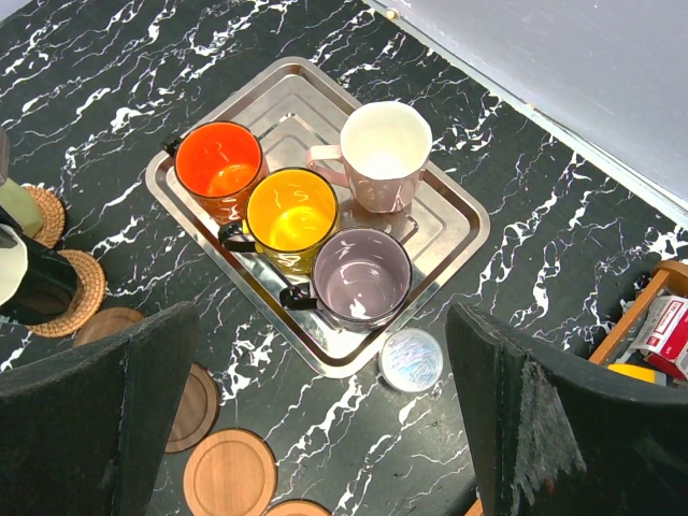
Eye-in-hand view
Q1. Name the horizontal side of the gripper, as seen in the picture, where the red-orange cup is.
A1. Left

Q2. Does forward motion of 7 centimeters put the gripper's fingertips on the near side of the point level with the red-and-white packet? Return a boolean.
A2. True

Q3. Which way must the red-and-white packet move to reach the steel tray @ x=292, y=106, left or right?
A3. Left

Q4. Toward the steel tray @ x=292, y=106 in the image: is the red-and-white packet moved up or down?
A4. Up

